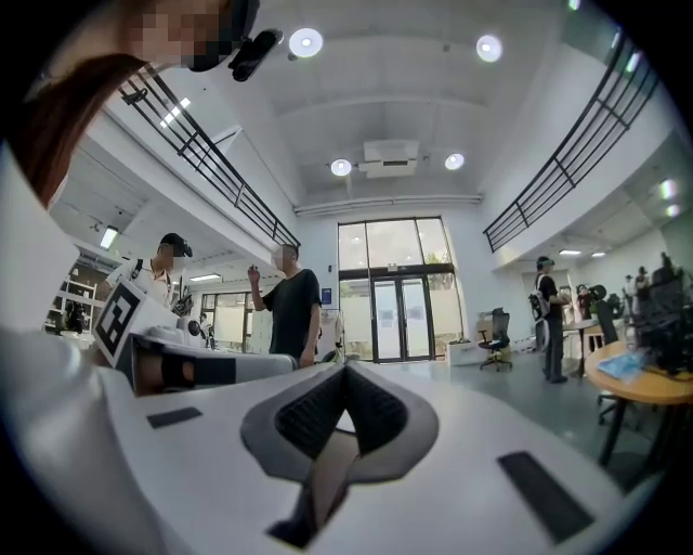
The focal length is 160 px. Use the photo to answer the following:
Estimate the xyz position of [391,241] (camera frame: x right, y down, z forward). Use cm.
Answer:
(121.7, -103.1, 454.3)

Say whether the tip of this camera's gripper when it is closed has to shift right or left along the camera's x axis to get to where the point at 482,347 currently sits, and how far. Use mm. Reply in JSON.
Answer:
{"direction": "right", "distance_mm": 2546}

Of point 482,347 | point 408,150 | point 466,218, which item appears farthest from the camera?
point 466,218

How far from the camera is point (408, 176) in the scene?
444.6 centimetres

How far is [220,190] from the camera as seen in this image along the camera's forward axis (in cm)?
199.7

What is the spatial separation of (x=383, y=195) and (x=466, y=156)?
2761 mm

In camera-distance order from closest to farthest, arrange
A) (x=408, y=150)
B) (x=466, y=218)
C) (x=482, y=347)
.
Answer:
(x=482, y=347) < (x=408, y=150) < (x=466, y=218)

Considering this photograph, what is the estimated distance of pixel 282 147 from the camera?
130.36 inches

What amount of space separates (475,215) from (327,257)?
4.68 metres

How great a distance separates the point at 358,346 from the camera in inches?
150.44

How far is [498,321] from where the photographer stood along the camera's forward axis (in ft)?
7.87

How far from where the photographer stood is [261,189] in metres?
3.06

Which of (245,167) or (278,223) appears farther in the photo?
(278,223)

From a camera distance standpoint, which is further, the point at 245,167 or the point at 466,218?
the point at 466,218

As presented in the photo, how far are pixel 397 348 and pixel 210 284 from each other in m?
6.16

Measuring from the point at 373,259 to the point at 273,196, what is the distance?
301.8 centimetres

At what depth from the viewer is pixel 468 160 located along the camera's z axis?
356.0cm

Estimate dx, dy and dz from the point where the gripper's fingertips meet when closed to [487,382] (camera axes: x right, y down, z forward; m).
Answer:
(2.090, 1.522, 1.648)

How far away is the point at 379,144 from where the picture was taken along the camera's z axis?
3137 millimetres

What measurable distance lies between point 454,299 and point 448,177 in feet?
12.47

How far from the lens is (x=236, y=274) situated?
3952 mm

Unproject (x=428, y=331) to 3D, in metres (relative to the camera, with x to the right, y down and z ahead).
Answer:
(2.000, 1.362, 3.785)

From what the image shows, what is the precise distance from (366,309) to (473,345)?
8.642 feet

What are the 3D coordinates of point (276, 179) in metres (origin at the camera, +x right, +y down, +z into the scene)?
(-1.823, -2.468, 3.576)

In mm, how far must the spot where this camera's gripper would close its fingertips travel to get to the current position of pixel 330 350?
3897

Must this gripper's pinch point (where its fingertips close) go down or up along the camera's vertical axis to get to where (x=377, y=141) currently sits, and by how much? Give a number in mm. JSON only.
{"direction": "up", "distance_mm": 3143}

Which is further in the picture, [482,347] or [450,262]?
[450,262]
